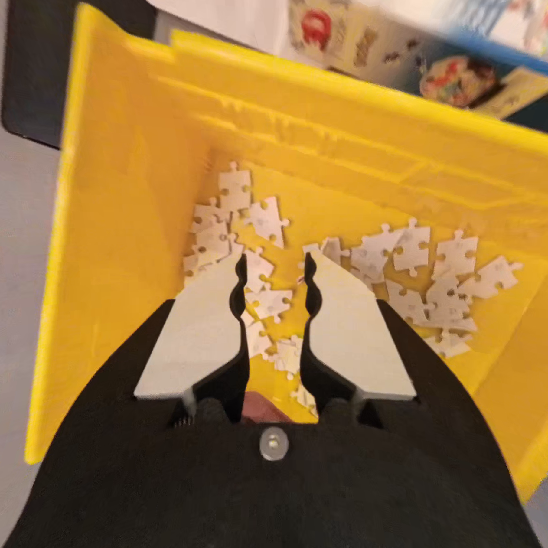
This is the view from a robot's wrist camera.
Estimate how far from the lens point (216, 207) is.
A) 3.9 inches
B) 7.5 inches
-> B) 7.5 inches
how far behind point (465, 456), depth-wise, is point (59, 76)?
A) 38.6 inches
B) 10.6 inches
C) 20.3 inches
D) 5.6 inches
-> D) 5.6 inches
Between point (495, 74) and point (180, 303), which is nearer the lens?
A) point (495, 74)
B) point (180, 303)
-> B) point (180, 303)
camera to point (510, 209) distance pls
A) 2.2 inches
B) 10.3 inches
C) 22.3 inches
D) 4.7 inches
-> D) 4.7 inches
Give me the range from the camera to point (95, 79).
A) 1.1 inches
B) 3.7 inches
C) 0.6 inches
D) 2.0 inches
-> B) 3.7 inches
Using depth, how far is point (465, 456) from point (95, 79)?
A) 6.4 inches
B) 1.9 inches
C) 3.5 inches
D) 11.8 inches
-> A) 6.4 inches
How far off is point (216, 207) from point (59, 76)?
A) 6.3 inches
B) 12.1 inches
-> A) 6.3 inches
